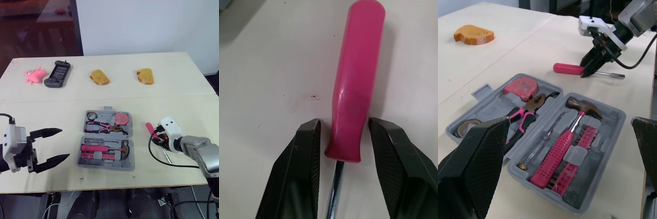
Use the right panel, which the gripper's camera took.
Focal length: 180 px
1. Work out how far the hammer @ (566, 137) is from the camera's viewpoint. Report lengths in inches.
11.1in
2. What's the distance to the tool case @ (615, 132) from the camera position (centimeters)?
29.2cm
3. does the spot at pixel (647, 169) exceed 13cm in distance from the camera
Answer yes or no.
no
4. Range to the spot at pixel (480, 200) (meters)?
0.067m
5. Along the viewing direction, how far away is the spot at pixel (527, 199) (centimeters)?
23.3cm
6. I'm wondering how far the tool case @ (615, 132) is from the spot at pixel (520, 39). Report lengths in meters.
0.427m
